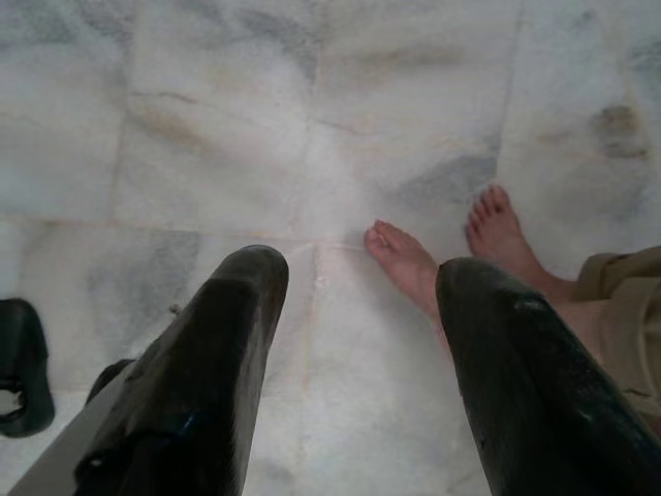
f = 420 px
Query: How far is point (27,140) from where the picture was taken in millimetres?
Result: In camera coordinates, point (27,140) has a depth of 624 mm.
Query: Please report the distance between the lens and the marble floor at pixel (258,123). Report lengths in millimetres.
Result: Along the camera's viewing axis, the marble floor at pixel (258,123) is 660 mm out.
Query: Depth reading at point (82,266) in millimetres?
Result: The distance from the camera to point (82,266) is 627 mm.
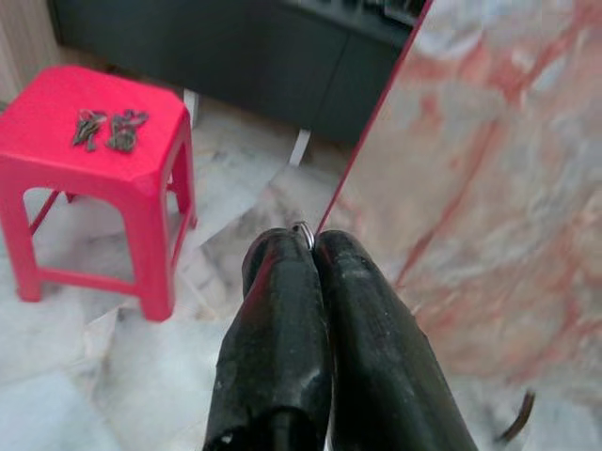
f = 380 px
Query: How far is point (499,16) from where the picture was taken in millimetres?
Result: In camera coordinates, point (499,16) has a depth of 313 mm.
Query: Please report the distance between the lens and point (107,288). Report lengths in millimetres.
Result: Along the camera's viewing axis, point (107,288) is 807 mm out.
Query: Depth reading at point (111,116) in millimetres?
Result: The distance from the camera to point (111,116) is 662 mm.
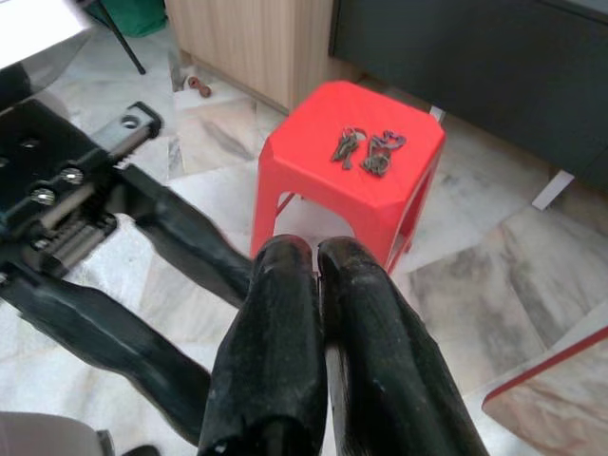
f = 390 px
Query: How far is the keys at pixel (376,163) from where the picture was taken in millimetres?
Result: In camera coordinates, the keys at pixel (376,163) has a depth of 631 mm.
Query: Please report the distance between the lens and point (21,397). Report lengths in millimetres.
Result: Along the camera's viewing axis, point (21,397) is 813 mm out.
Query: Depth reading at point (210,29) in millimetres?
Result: The distance from the camera to point (210,29) is 1223 mm.
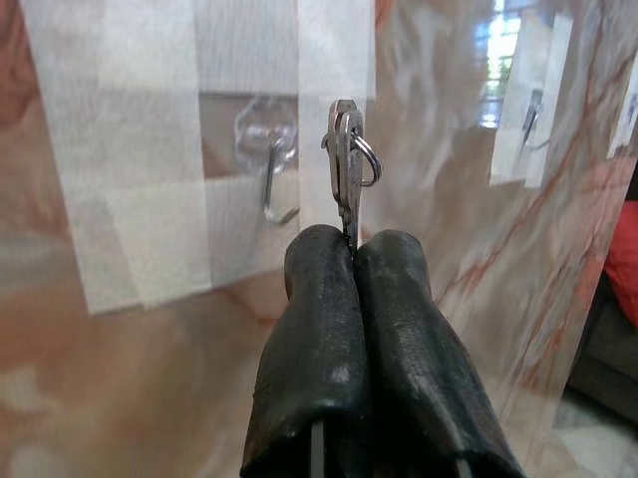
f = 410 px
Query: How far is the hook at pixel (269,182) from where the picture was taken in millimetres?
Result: In camera coordinates, the hook at pixel (269,182) has a depth of 124 mm.
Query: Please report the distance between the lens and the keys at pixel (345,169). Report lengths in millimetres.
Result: Along the camera's viewing axis, the keys at pixel (345,169) is 99 mm out.
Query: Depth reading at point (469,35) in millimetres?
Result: The distance from the camera to point (469,35) is 177 mm.
